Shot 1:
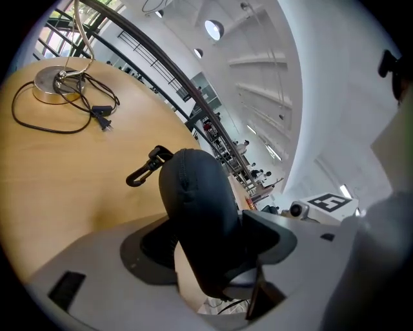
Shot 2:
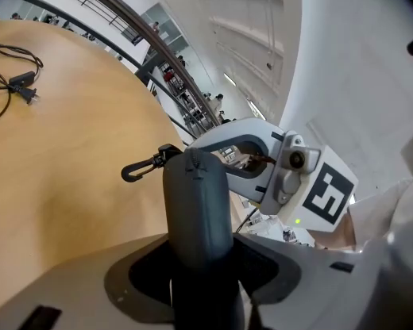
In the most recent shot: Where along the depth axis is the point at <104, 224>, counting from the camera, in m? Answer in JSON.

{"answer_m": 0.14}

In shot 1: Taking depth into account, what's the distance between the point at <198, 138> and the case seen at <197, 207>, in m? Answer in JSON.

{"answer_m": 5.20}

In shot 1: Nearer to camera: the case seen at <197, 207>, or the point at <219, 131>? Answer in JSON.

{"answer": "case seen at <197, 207>"}

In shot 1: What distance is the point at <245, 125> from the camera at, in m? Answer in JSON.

{"answer_m": 5.66}

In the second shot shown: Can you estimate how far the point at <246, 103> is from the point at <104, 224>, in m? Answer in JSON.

{"answer_m": 6.27}

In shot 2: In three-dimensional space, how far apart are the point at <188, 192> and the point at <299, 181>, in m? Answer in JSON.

{"answer_m": 0.12}

